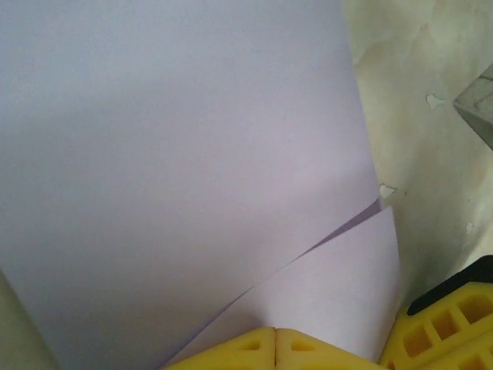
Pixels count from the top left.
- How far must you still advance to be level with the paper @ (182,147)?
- Around 0.007 m.
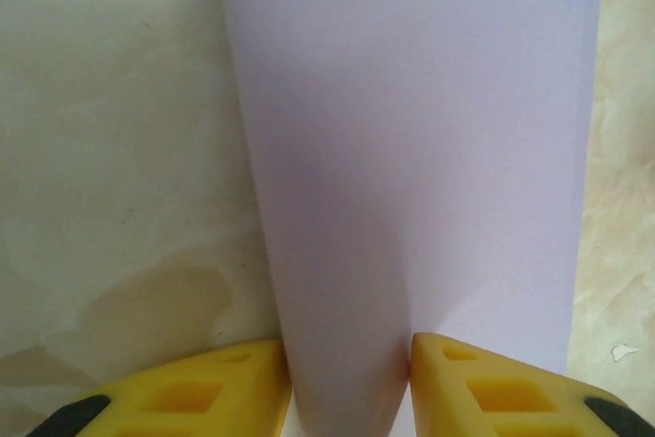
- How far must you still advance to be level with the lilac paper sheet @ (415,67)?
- Around 0.018 m.
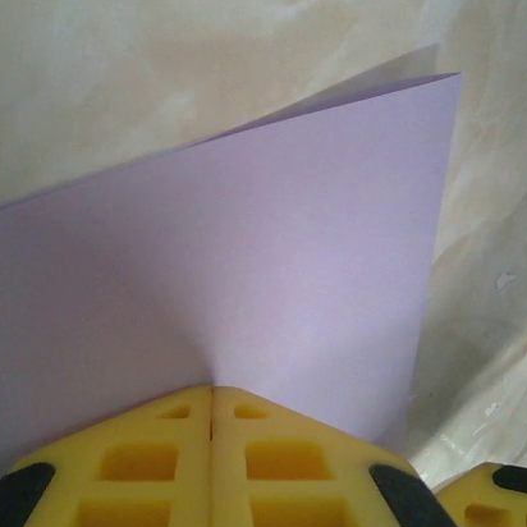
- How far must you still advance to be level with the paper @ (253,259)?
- Around 0.008 m.
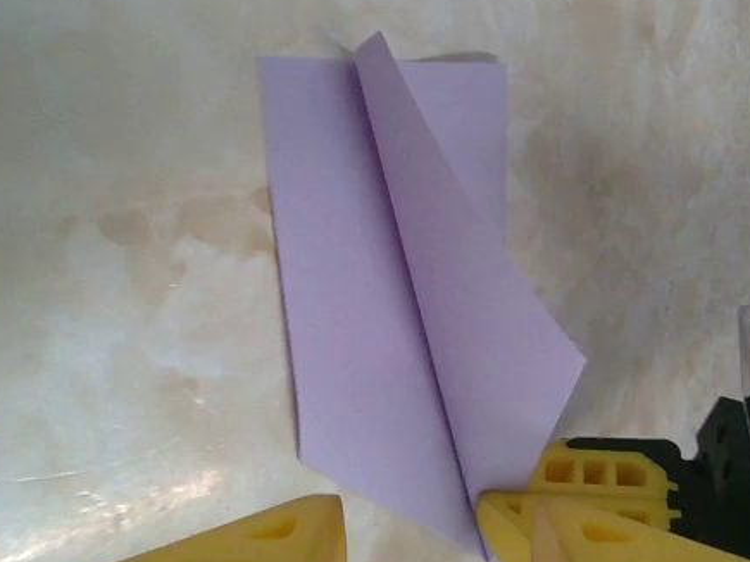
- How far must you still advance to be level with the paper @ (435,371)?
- Around 0.114 m.
